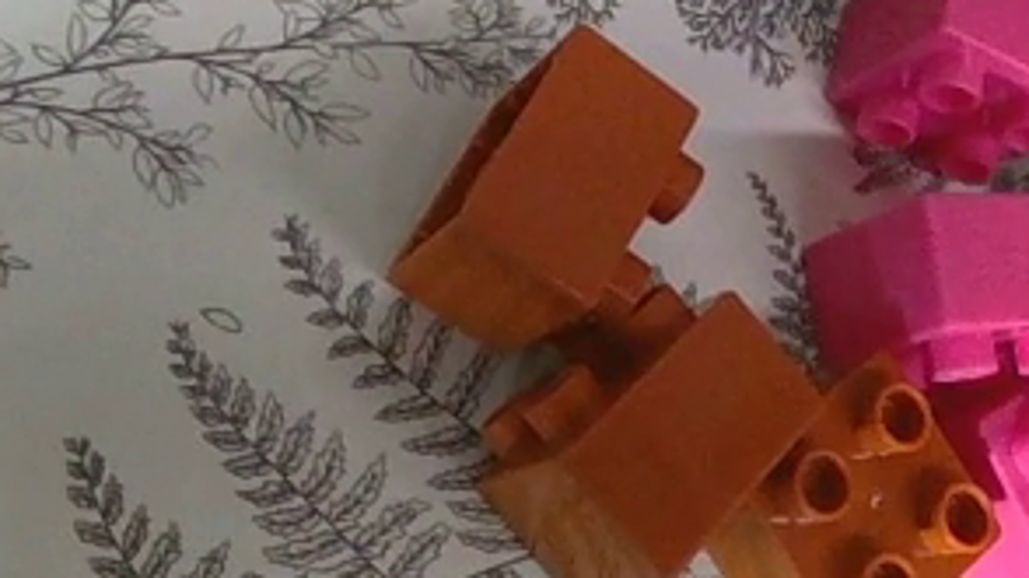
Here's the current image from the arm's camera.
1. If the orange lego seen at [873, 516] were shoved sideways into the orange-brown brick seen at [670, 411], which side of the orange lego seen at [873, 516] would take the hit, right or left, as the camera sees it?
left
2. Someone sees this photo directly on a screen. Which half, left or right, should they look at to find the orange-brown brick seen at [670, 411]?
right
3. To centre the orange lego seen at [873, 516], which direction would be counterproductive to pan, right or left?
left
